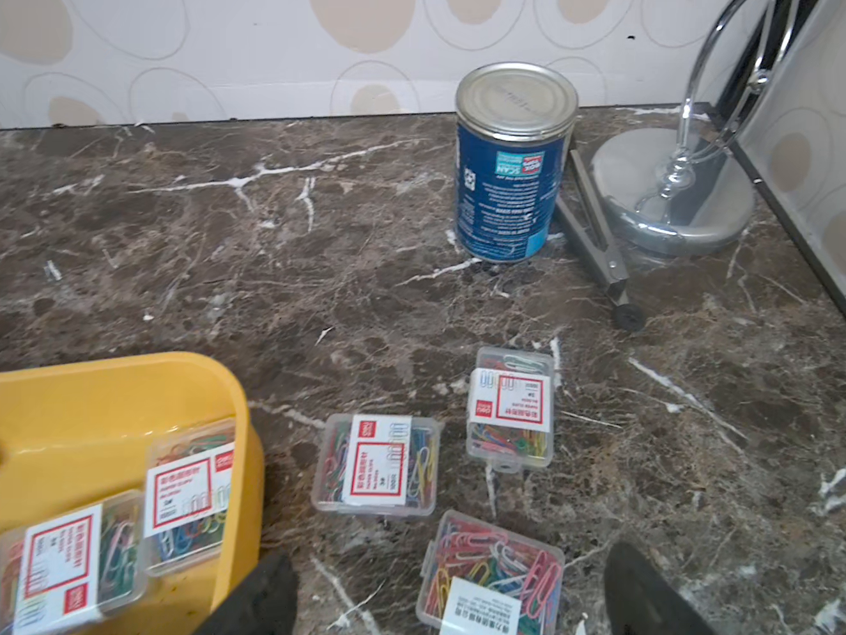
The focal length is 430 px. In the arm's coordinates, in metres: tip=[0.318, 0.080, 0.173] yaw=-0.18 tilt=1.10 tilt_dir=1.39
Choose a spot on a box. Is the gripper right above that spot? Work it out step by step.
Box: pixel (494, 582)
Spot straight below the gripper: (453, 624)
Gap right in the image ≈ 0.020 m
Gap up in the image ≈ 0.017 m
Image right, in the arm's axes = (cos(yaw), sin(yaw)) = (cos(-0.18), sin(-0.18)) = (0.984, -0.179)
Image up, in the arm's axes = (-sin(yaw), cos(yaw)) = (0.179, 0.984)
Move = gap right × image right + gap up × image up = 0.020 × (0.984, -0.179) + 0.017 × (0.179, 0.984) = (0.023, 0.013) m
Goal = tip + move = (0.318, 0.080) + (0.023, 0.013) = (0.341, 0.093) m
Length of the move = √(0.023² + 0.013²) = 0.026 m
Lined up (within 0.02 m)? 0.026 ≥ 0.02, so no
